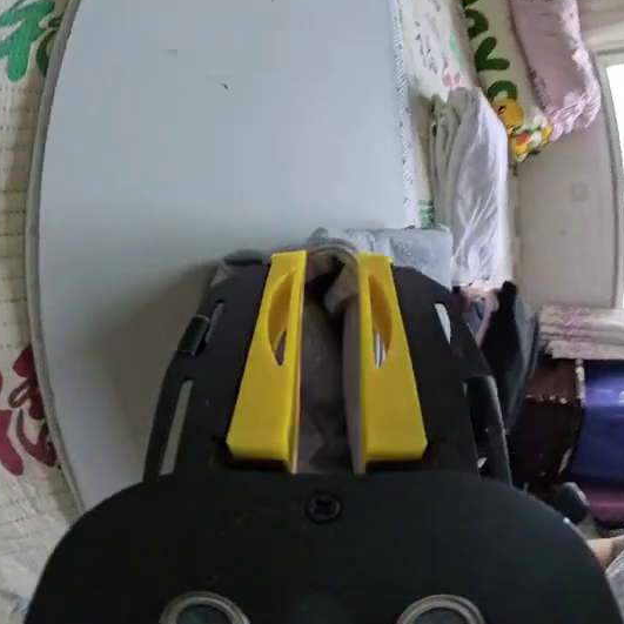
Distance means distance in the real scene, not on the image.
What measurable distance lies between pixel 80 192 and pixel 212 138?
0.096 meters

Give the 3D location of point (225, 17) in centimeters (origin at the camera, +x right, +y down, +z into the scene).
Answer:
(-7.2, -22.0, 17.9)

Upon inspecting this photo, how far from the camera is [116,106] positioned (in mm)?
146

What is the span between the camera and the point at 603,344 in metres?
1.013

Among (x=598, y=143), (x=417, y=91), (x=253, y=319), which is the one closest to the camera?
(x=253, y=319)

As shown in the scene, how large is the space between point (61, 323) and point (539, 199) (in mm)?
1619

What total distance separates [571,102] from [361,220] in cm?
95.5

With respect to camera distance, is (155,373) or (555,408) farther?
(555,408)

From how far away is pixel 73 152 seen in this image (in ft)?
0.444

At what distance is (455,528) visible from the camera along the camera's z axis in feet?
0.156

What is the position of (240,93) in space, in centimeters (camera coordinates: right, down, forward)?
(-5.6, -15.9, 20.5)

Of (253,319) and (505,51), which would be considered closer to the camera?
(253,319)

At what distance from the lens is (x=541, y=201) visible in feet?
3.886

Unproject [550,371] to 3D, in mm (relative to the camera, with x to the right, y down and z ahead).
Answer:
(887, 264, 1049)

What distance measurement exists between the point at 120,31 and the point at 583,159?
1.639m

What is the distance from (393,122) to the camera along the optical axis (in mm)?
373

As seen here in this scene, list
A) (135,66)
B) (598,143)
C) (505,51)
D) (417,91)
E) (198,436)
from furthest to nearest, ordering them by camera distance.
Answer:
(598,143) → (505,51) → (417,91) → (135,66) → (198,436)

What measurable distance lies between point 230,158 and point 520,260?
1.473m

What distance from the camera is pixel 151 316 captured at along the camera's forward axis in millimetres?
184

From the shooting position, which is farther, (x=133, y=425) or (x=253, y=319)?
(x=133, y=425)

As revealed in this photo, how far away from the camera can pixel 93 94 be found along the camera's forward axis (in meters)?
0.134

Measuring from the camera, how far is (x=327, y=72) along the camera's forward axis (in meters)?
0.270

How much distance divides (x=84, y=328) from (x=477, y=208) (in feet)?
1.847
